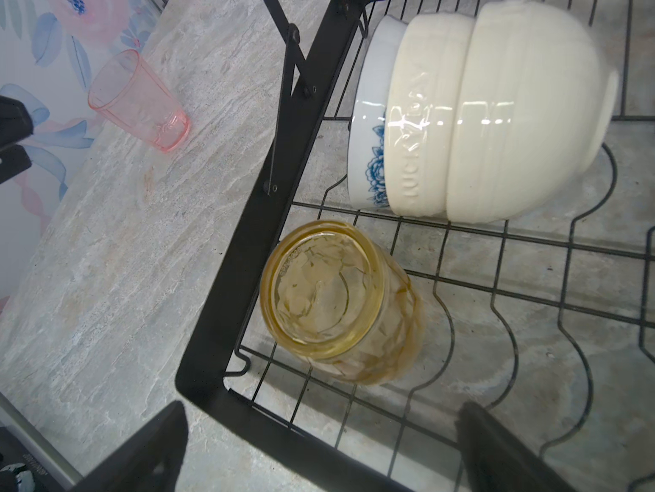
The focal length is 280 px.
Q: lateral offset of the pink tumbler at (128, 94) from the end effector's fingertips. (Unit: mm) 214 left
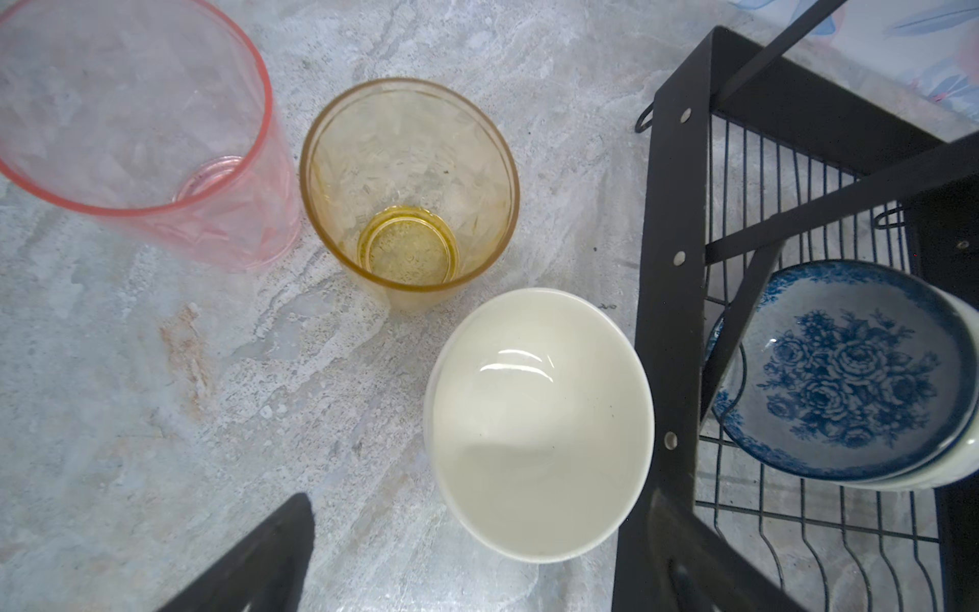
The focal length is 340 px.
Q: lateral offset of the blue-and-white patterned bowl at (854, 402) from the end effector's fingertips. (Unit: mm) 226 right
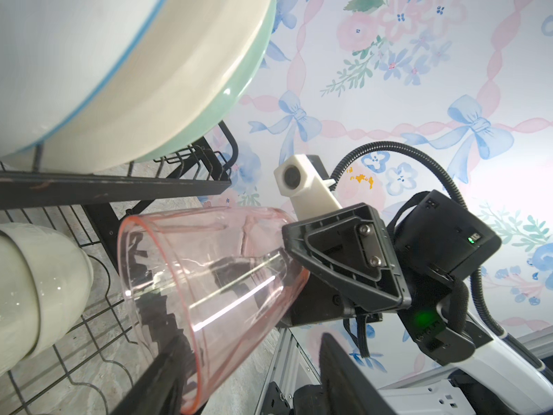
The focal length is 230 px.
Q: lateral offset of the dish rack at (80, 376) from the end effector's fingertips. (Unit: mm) 196 left
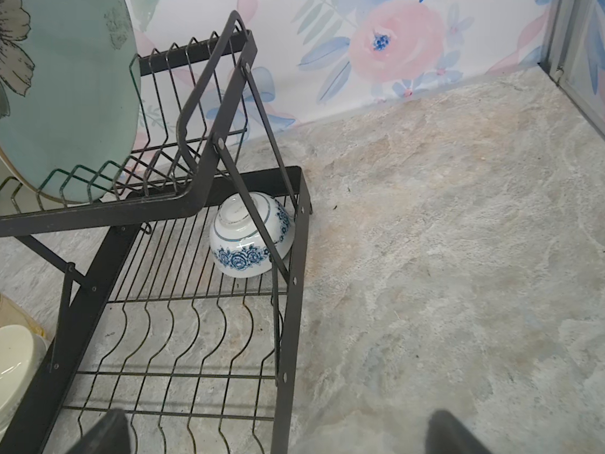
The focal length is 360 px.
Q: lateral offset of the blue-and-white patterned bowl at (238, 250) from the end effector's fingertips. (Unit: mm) 42 left
